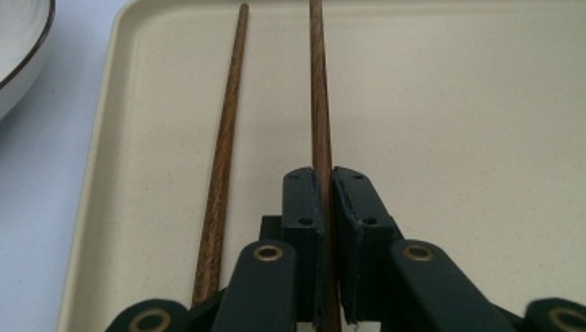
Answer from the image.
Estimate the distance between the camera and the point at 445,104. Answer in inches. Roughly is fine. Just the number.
7
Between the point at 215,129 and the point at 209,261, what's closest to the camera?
point at 209,261
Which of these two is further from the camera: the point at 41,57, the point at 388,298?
point at 41,57
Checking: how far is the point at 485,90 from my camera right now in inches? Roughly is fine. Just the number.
7
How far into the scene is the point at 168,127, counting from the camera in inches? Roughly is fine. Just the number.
6
